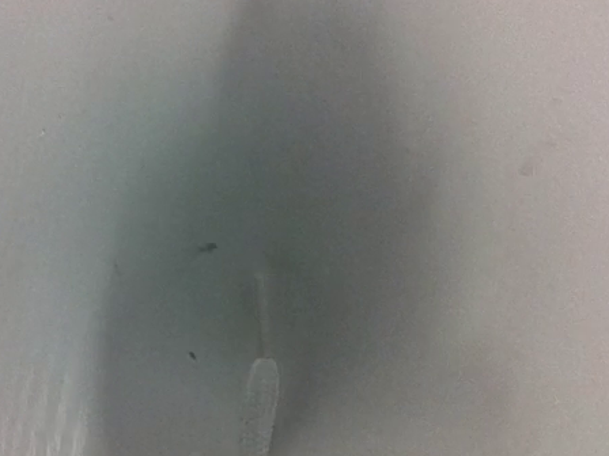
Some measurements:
How far does the camera sit from point (52,243)? Tell me briefly.
Approximately 10.1 centimeters.
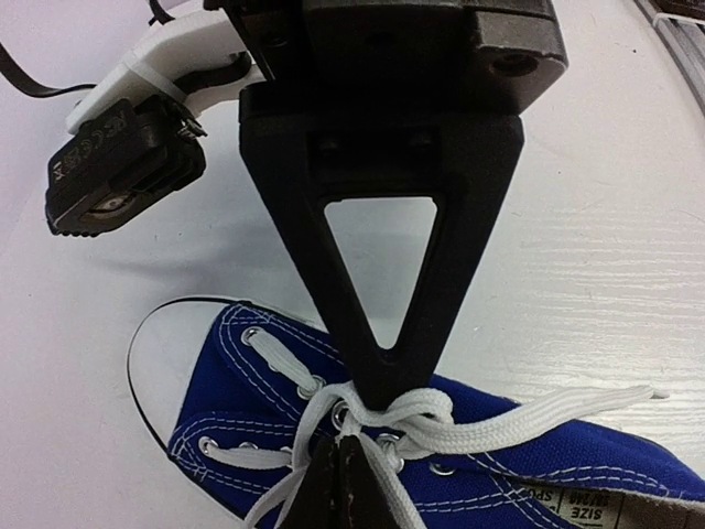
How far does the camera sit from point (421,461)? Tell me briefly.
Approximately 9.9 centimeters.
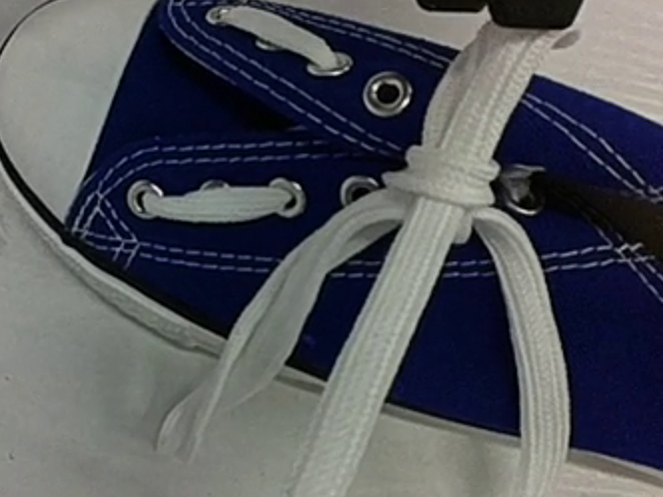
How far does the camera sit from point (300,132)? Tell me briefly.
Approximately 14.6 centimeters.
